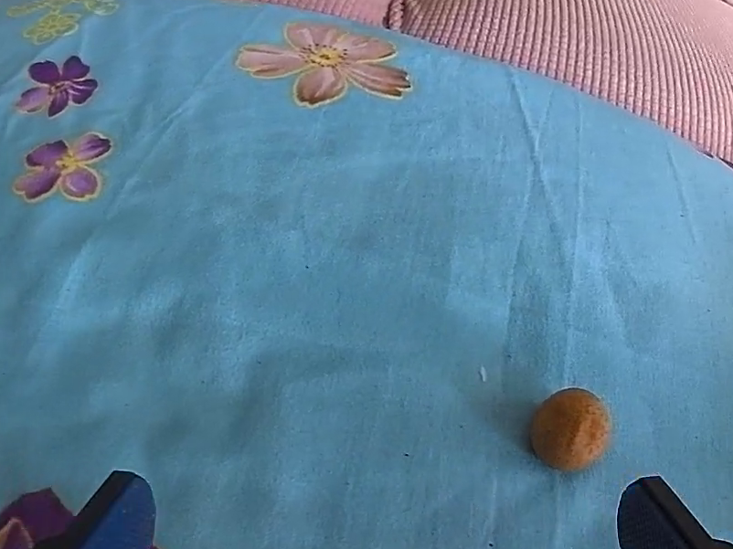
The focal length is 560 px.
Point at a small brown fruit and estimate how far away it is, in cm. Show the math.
Pixel: (569, 441)
Edges: (541, 459), (602, 399)
Size in the image = √((602 - 541)² + (459 - 399)²) = 86 px
Real size ≈ 2.6 cm
Distance from the camera = focal length × real size / size in the image = 560 × 2.6 / 86 = 16.9 cm
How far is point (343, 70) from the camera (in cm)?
26.7
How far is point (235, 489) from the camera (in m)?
0.15
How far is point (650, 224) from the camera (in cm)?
24.5
